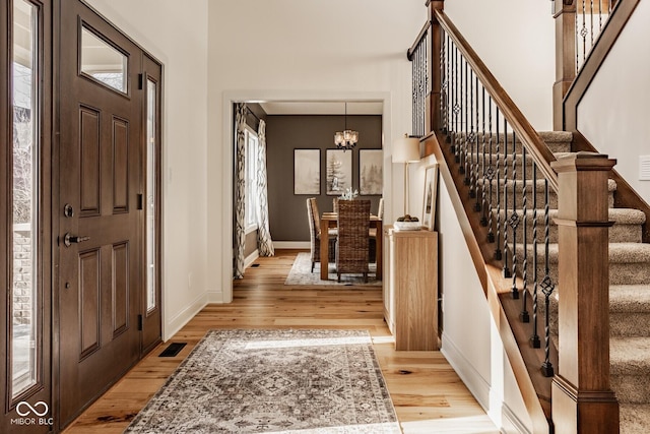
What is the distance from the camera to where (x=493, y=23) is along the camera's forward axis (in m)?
4.93

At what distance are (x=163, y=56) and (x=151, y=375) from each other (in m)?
2.33

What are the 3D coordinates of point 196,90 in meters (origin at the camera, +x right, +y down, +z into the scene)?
(-1.25, -1.22, 4.62)

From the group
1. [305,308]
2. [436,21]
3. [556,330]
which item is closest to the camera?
[556,330]

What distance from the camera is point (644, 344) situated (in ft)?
6.99

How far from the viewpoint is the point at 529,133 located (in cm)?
206

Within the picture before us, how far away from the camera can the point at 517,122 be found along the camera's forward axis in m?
2.15

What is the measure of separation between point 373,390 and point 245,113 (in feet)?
18.2

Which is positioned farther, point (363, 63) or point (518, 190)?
point (363, 63)

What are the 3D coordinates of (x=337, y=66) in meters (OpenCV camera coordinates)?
(0.13, -1.57, 4.97)

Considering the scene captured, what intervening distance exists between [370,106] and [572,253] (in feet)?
24.8

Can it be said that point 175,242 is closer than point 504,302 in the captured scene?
No

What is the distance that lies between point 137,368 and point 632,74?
364 cm

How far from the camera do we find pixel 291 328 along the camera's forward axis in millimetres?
4039

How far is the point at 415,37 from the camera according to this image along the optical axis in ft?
16.3

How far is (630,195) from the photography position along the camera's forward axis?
118 inches

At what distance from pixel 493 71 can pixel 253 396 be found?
4018 mm

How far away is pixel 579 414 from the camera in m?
1.62

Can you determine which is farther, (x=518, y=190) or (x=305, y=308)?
(x=305, y=308)

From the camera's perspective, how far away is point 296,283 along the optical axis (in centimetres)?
614

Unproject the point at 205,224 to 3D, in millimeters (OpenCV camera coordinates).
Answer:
(-1245, 74, 4969)

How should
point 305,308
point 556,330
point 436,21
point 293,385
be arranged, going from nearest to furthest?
point 556,330, point 293,385, point 436,21, point 305,308

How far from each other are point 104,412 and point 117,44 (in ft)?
6.92
